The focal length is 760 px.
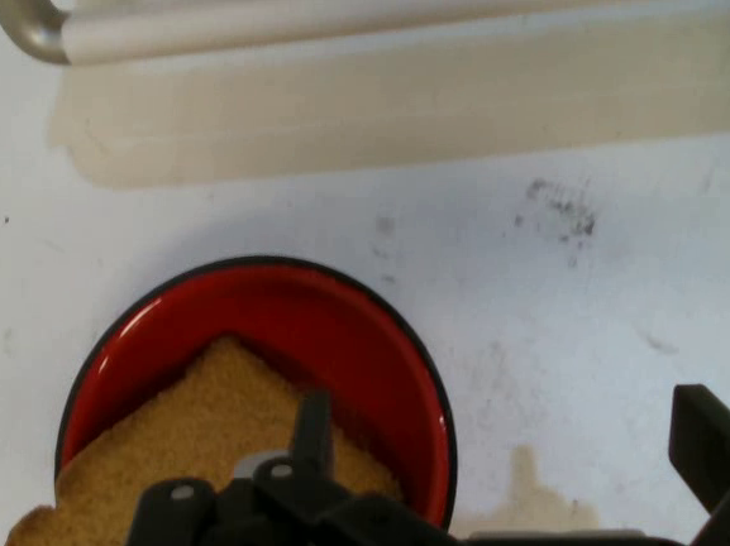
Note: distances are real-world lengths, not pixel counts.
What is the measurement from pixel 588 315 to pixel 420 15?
15.2 cm

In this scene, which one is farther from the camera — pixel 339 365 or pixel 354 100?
pixel 354 100

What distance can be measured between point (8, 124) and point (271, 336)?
0.187 m

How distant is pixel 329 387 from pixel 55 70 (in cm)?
22.2

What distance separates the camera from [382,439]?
314mm

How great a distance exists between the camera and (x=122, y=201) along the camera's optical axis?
374mm

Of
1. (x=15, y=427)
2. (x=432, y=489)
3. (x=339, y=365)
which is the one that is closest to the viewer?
(x=432, y=489)

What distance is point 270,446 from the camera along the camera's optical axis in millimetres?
296

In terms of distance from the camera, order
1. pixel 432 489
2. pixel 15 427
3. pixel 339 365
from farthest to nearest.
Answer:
1. pixel 15 427
2. pixel 339 365
3. pixel 432 489

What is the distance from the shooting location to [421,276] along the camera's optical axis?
0.345 m

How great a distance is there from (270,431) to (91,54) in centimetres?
15.2

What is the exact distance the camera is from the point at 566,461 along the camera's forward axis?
0.320 m

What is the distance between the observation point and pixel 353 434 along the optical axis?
320 millimetres

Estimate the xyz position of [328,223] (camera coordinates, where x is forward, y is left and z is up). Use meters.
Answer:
(0.357, 0.017, 0.023)

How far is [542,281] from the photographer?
0.337 meters

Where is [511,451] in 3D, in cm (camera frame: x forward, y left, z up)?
(32.4, -6.2, -7.6)

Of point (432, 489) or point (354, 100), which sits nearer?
point (432, 489)

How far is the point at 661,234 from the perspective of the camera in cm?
33.5

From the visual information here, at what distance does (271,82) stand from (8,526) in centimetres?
24.0

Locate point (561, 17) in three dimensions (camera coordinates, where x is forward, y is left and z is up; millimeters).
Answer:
(363, -92, 120)

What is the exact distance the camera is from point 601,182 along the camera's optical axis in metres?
0.343

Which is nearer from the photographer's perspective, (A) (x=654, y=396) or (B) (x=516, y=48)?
(A) (x=654, y=396)

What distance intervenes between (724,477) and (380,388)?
0.572 feet
